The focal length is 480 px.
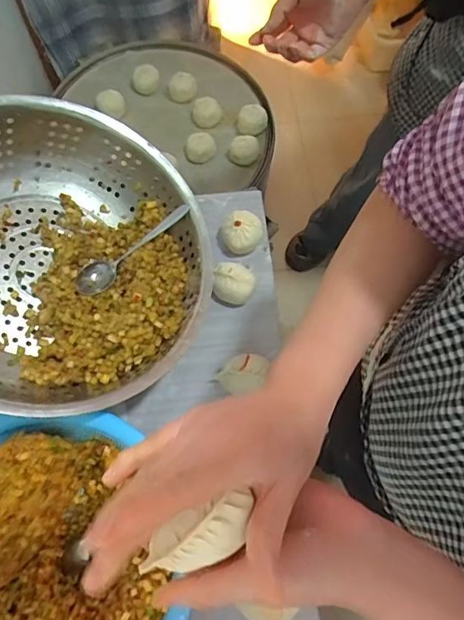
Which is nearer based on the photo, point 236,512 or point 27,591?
point 236,512

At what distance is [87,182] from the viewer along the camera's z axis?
0.706 m

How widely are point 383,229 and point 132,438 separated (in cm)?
36.0

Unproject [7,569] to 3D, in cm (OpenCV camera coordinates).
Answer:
(-24.4, 28.2, 52.7)

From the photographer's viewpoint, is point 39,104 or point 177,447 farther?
point 39,104

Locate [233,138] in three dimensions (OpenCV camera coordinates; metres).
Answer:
(0.003, -0.394, 1.082)

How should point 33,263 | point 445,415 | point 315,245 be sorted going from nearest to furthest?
point 445,415
point 33,263
point 315,245

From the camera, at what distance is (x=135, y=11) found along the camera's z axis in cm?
122.8

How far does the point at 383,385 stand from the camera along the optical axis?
0.429 metres

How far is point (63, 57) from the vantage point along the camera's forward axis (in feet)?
4.137

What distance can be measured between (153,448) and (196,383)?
403 millimetres

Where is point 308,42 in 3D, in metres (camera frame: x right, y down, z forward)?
(0.096, -0.336, 0.591)

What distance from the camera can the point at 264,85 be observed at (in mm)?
1892

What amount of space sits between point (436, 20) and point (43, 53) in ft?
3.186

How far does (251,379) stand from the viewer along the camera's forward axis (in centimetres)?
65.3

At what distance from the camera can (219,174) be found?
1.113 m

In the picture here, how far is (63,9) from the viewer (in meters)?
1.180

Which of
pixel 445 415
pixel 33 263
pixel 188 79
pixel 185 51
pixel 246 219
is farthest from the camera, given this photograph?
pixel 185 51

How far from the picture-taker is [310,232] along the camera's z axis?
144.1 centimetres

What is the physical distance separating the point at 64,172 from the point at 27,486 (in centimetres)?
43.3

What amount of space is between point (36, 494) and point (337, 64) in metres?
1.979

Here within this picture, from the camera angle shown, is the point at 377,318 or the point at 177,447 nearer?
the point at 177,447

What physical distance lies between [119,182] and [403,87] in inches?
22.81
